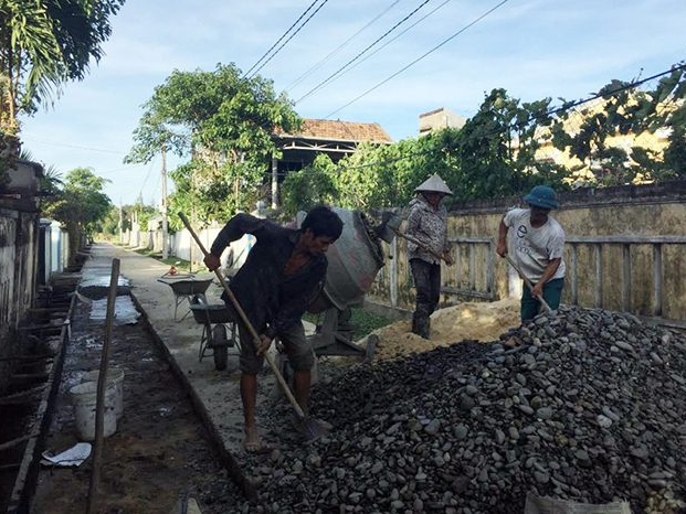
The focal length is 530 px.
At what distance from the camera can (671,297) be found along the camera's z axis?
5.27 meters

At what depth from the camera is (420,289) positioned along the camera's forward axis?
553cm

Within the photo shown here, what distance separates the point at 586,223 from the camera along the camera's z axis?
611cm

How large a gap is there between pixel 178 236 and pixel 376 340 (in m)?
27.9

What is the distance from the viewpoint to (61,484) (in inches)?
138

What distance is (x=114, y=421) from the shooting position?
4.30 metres

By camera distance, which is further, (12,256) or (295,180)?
(295,180)

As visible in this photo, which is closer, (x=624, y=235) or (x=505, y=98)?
(x=624, y=235)

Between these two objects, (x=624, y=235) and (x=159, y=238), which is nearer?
(x=624, y=235)

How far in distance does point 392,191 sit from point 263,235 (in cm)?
901

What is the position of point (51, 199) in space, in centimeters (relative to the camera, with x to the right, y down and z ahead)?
(-1162, -231, 2101)

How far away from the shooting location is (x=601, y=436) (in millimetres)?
2796

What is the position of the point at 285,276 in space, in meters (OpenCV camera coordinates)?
(-0.40, 0.13, 3.65)

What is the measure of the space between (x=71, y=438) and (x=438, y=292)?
12.1 ft

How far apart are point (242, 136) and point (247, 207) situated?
9.01ft

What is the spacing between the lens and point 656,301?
538cm

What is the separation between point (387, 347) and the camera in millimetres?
5349

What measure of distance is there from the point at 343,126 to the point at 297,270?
870 inches

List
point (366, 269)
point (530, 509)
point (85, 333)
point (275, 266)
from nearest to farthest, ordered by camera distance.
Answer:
point (530, 509)
point (275, 266)
point (366, 269)
point (85, 333)

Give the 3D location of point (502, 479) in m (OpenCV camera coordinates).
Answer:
(0.78, 1.09, 2.58)

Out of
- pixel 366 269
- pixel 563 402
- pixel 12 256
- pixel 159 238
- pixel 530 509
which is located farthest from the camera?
pixel 159 238

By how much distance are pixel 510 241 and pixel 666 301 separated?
227cm

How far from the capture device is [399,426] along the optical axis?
3.10 m
